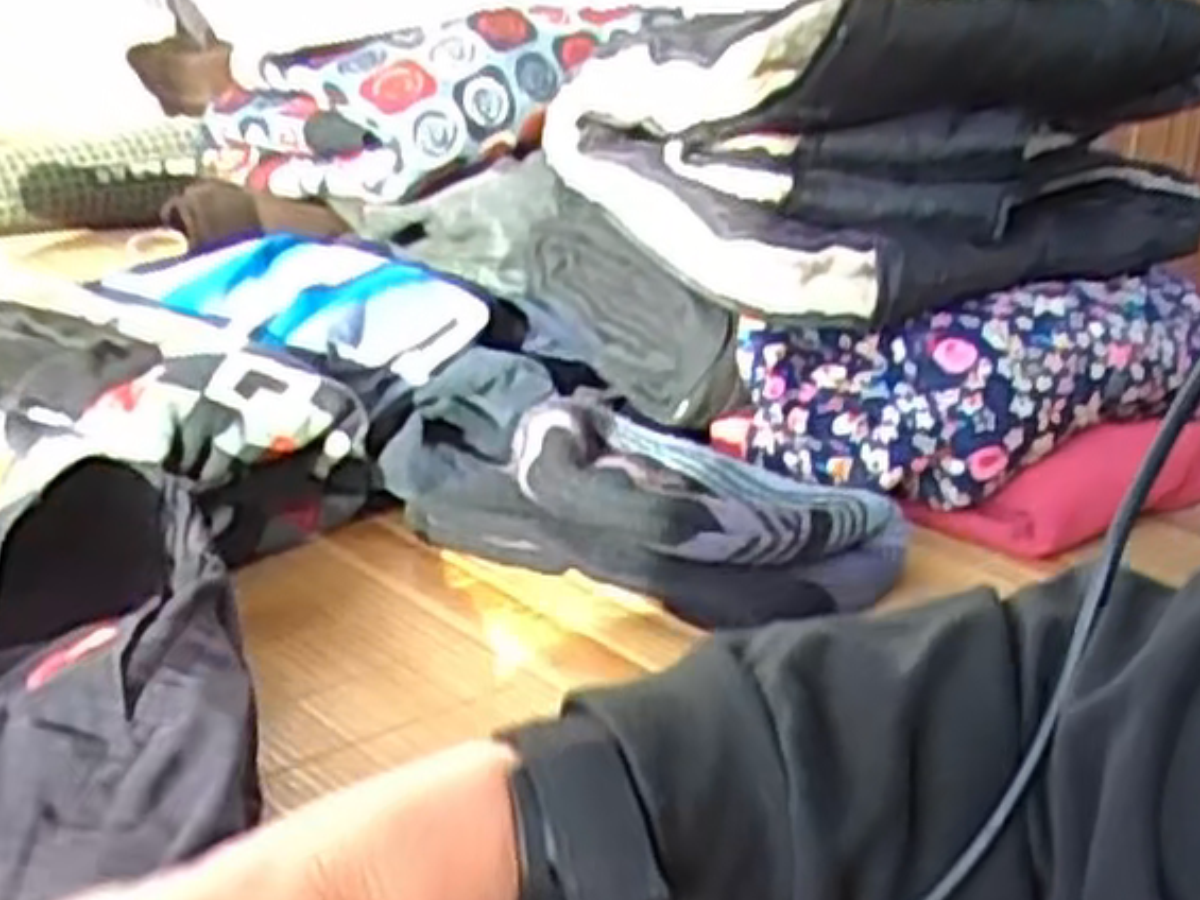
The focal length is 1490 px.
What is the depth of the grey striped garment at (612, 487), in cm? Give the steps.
Opposite edges: (406, 417), (877, 603)
Physical size: about 26.5 cm
Size in the image = sqrt((877 - 406)^2 + (603 - 417)^2) = 506 px
Distance = focal length * physical size / size in the image = 1490 * 26.5 / 506 = 78.0 cm
